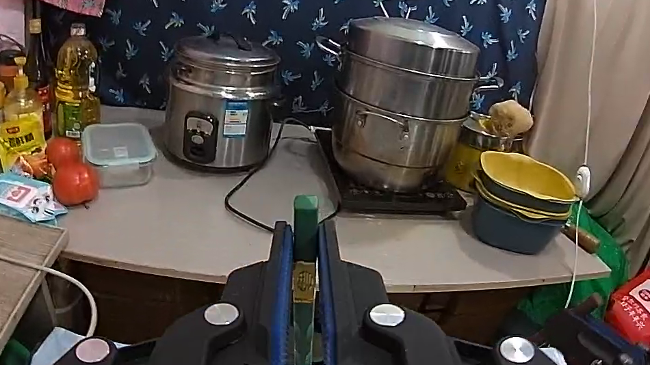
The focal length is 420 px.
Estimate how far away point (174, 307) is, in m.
0.756
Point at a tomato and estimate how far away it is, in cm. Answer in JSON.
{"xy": [73, 180], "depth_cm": 66.3}
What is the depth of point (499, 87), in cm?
106.9
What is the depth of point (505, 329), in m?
0.903
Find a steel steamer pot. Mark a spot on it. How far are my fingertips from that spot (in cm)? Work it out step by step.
Where the fingertips would meet: at (303, 232), depth ≈ 13.1 cm
Steel steamer pot: at (408, 78), depth ≈ 74.5 cm
Ahead = object depth − fingertip depth = 74.5 − 13.1 = 61.4 cm
Right of the fingertips ≈ 18.8 cm
Down from the fingertips ≈ -11.5 cm
Total distance = √(ahead² + right² + down²) = √(61.4² + 18.8² + (-11.5)²) = 65.2 cm
